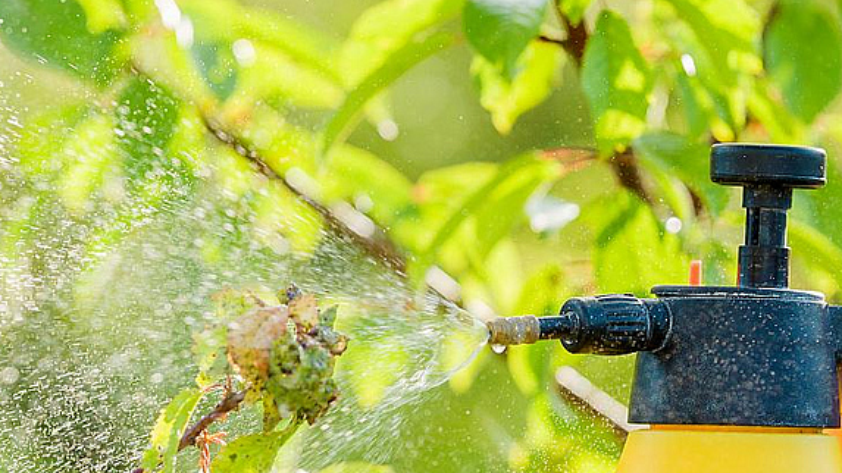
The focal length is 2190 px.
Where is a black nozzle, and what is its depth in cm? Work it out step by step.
Location: (592, 325)
Endpoints: (490, 329), (670, 320)
Size in pixels = sqrt((670 - 490)**2 + (329 - 320)**2) = 180 px
Real size ~ 5.5 cm
Depth = focal length * real size / size in pixels = 2190 * 5.5 / 180 = 66.9 cm
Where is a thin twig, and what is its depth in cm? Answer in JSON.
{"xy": [576, 56], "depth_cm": 93.9}
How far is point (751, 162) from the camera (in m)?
0.672
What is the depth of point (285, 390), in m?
0.640
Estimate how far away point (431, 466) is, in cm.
111.5
